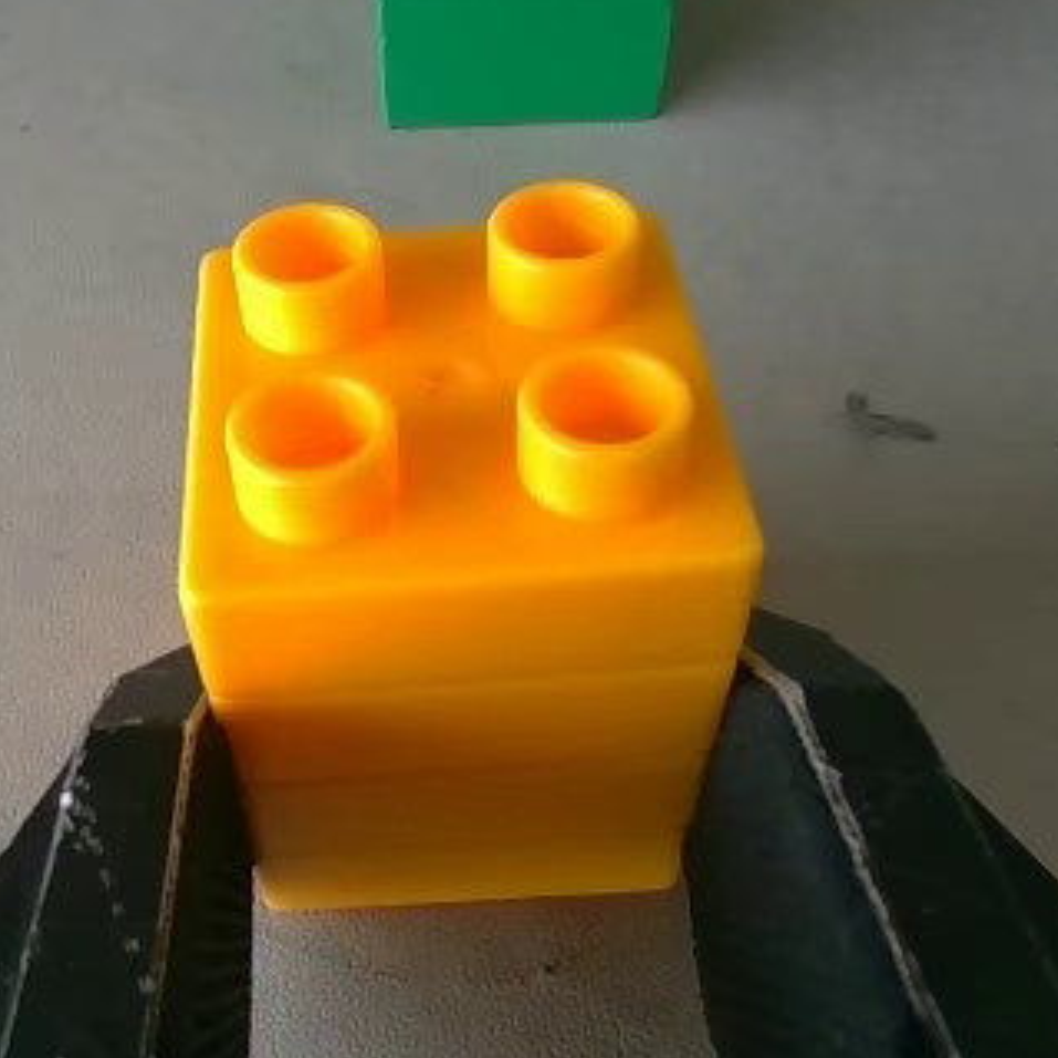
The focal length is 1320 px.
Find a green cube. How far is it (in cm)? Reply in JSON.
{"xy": [532, 44], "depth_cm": 15.6}
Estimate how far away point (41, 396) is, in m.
0.140
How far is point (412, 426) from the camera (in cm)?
8.0
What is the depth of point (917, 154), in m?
0.156
